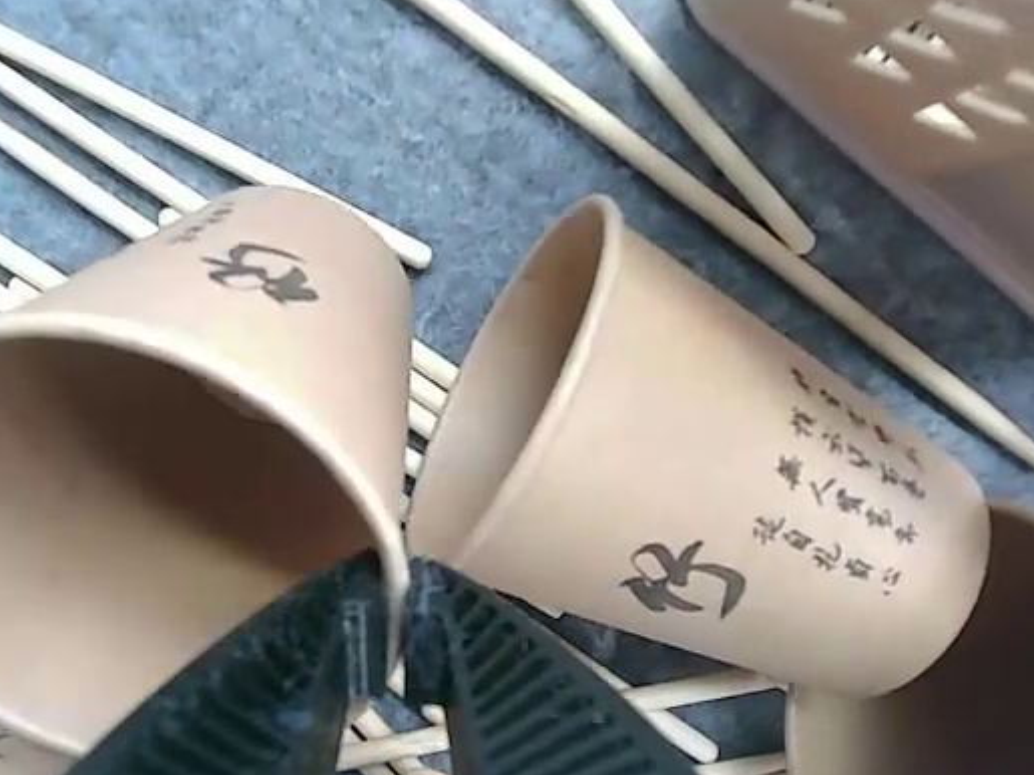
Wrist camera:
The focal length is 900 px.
Does the brown paper cup seen at <647, 468> fit in 14 cm of space side to side? Reply YES or NO. YES
What is the longest measurement of the brown paper cup seen at <647, 468>? [cm] 10.4
From where this photo was taken, how far away is the brown paper cup seen at <647, 468>? [cm] 13.4
